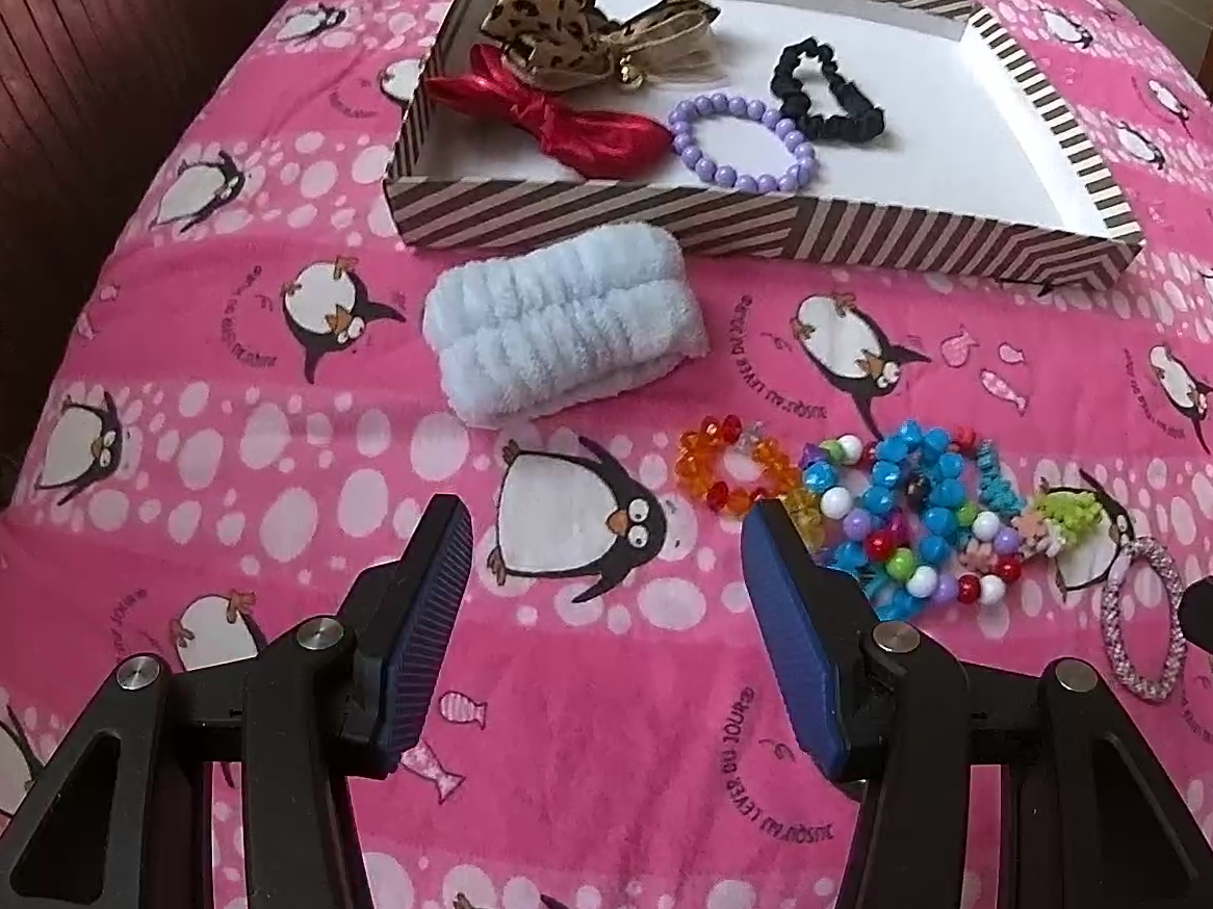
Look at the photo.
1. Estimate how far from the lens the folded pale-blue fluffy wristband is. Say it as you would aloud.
Eighteen centimetres
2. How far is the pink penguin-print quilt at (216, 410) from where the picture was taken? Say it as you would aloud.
Twenty centimetres
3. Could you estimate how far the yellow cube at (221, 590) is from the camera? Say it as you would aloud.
No yellow cube in view
